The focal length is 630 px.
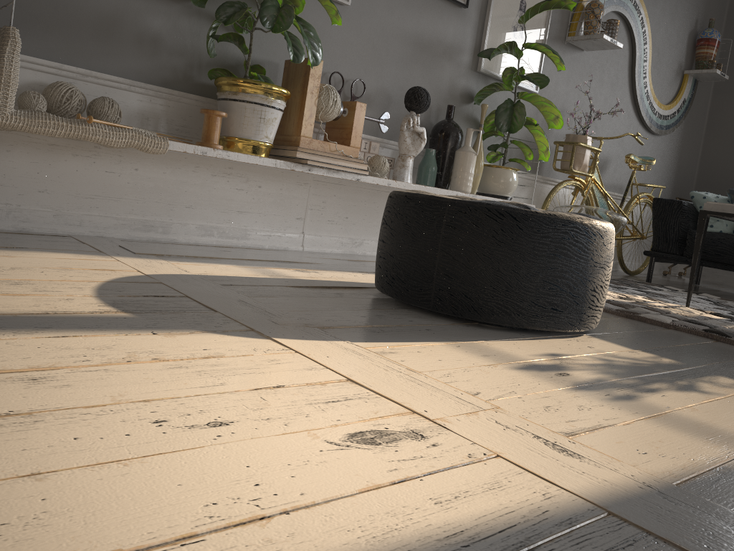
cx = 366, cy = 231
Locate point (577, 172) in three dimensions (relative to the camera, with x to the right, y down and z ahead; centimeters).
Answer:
(133, -38, 400)

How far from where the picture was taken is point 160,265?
192 cm

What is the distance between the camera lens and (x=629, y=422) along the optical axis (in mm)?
1070

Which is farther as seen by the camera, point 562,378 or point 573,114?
point 573,114

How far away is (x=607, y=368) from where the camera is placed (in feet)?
4.79

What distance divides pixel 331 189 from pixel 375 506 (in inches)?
97.7

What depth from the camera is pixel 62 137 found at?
2.00 meters

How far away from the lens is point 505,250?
1688mm

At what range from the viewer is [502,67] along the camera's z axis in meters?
3.73

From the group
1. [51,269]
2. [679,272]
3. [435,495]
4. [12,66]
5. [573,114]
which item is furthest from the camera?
[679,272]

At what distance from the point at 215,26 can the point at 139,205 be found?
75 cm

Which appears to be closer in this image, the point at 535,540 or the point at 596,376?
the point at 535,540

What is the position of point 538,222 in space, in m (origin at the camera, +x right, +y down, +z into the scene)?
(0.46, -0.03, 1.69)

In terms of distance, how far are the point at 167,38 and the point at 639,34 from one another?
3616 millimetres

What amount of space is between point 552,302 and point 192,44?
5.64 feet

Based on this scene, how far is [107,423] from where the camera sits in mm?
749

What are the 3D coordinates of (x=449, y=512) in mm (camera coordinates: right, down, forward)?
(86, 292, 661)

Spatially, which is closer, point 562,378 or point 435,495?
point 435,495

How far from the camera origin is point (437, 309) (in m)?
1.76

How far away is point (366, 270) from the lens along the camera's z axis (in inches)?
103

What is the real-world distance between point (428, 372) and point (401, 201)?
2.58 feet

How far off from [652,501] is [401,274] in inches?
44.3

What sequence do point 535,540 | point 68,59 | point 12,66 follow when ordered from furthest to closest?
1. point 68,59
2. point 12,66
3. point 535,540
